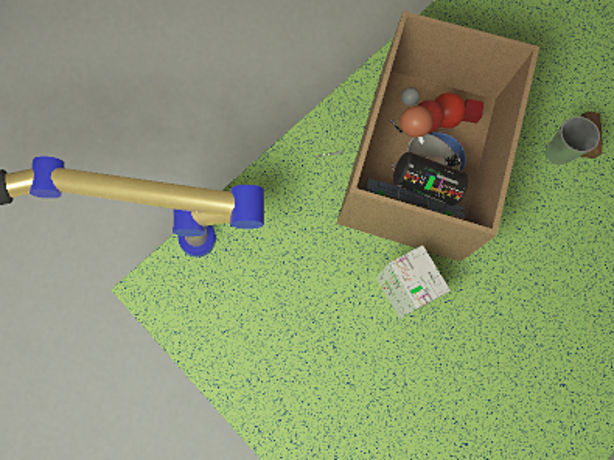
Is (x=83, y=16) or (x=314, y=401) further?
(x=83, y=16)

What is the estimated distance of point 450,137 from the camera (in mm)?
1468

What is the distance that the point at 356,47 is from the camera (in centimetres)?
240.1

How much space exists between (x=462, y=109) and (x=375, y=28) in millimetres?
1078

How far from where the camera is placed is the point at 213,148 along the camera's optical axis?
2274 mm

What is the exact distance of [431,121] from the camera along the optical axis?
1318mm

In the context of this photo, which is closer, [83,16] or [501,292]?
[501,292]

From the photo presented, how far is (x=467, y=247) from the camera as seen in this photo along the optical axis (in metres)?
1.342

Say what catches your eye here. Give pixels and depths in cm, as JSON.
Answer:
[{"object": "ball", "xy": [417, 121], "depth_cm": 130.6}, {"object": "box", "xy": [412, 282], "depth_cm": 126.7}, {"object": "cup", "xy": [577, 137], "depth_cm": 147.6}, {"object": "can", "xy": [429, 179], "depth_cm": 127.9}]

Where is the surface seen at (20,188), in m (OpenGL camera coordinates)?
(-0.516, 0.074, -1.206)

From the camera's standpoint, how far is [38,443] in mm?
2006

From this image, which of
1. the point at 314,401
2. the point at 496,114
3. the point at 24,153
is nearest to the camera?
the point at 314,401

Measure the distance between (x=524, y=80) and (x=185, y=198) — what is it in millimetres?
667

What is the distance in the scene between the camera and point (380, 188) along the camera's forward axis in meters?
1.361

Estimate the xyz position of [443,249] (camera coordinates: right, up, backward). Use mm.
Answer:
(266, -37, -1394)

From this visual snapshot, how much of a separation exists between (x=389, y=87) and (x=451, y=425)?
704 mm

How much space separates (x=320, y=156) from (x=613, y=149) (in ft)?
2.015

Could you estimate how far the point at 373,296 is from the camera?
4.629 ft
